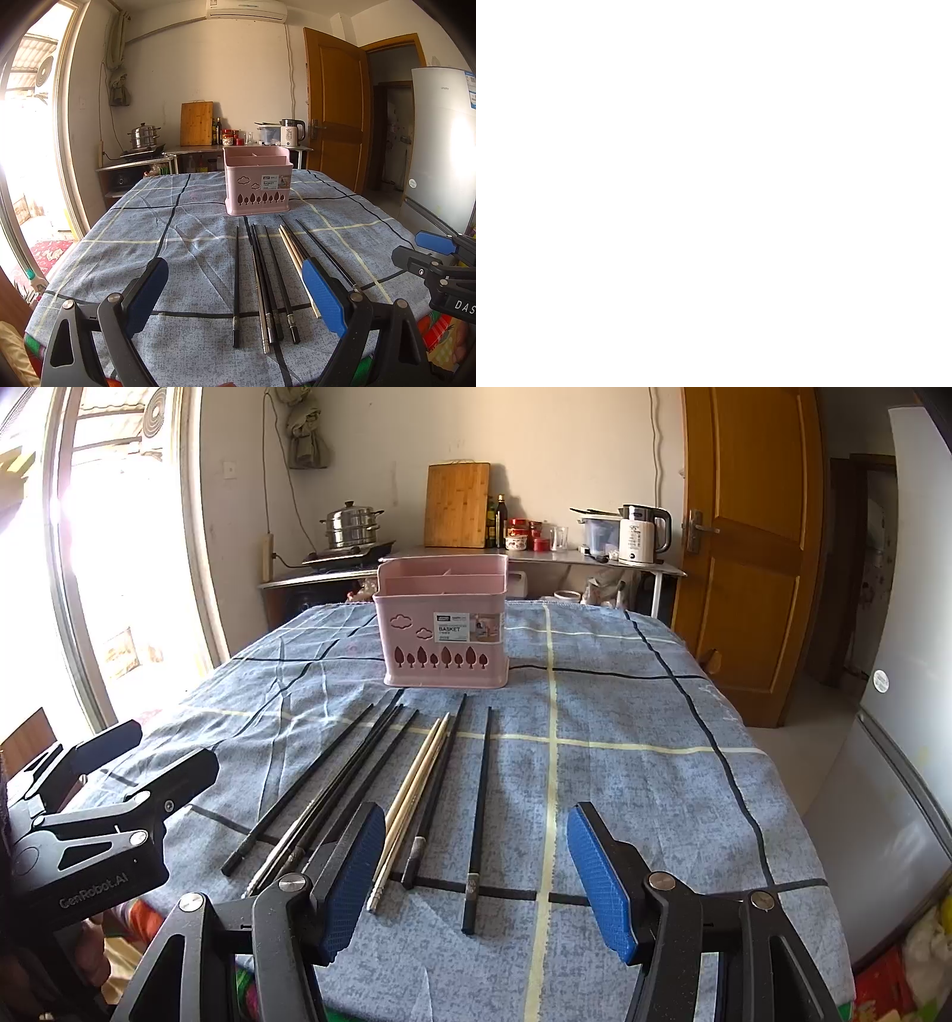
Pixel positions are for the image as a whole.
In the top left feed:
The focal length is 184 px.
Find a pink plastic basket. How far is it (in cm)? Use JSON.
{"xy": [257, 191], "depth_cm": 39.4}
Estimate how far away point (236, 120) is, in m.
1.655
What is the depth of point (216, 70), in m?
1.420
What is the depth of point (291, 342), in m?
0.145
